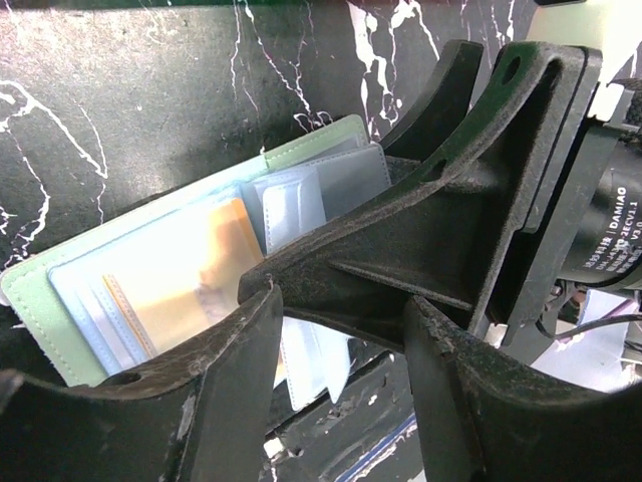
Along the camera's viewing axis, the tan-gold credit card @ (x=195, y=263) is 17cm out.
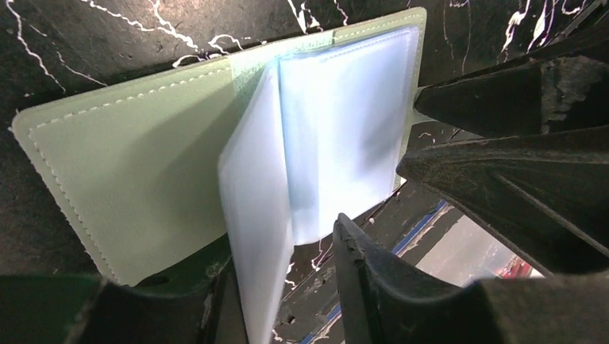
Along the camera's viewing axis, the spot at pixel (x=259, y=205) is 11cm out.
